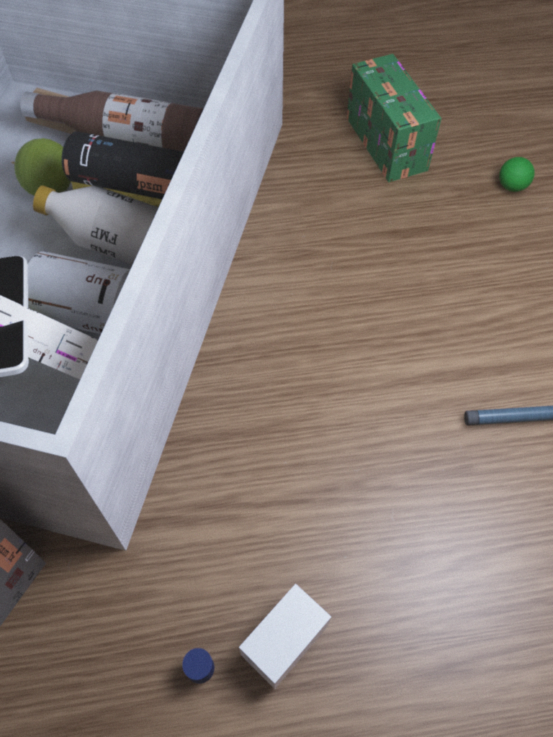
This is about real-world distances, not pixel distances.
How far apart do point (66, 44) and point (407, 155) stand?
46.4cm

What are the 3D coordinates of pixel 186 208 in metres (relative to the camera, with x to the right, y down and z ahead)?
(-0.078, -0.139, 0.609)

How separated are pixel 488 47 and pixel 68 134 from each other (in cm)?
62.0

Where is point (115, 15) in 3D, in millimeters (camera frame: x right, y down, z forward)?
(-196, -431, 857)

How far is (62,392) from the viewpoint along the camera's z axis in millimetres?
738

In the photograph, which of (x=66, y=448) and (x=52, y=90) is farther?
(x=52, y=90)

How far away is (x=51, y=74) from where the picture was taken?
96.2 cm

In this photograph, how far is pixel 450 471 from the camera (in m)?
0.698

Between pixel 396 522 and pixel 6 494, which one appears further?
pixel 396 522

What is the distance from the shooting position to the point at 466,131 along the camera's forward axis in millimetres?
946

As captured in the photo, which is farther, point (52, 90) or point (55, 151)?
point (52, 90)

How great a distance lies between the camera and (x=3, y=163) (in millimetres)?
908

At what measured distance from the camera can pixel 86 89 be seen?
38.15 inches

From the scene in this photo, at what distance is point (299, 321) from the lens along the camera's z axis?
0.789m

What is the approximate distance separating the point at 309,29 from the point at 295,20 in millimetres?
29

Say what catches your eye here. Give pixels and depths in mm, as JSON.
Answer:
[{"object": "ball", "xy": [516, 174], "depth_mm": 857}, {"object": "box", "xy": [392, 117], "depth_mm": 834}]

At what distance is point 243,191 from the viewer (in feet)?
2.663

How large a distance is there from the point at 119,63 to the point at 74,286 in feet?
1.216
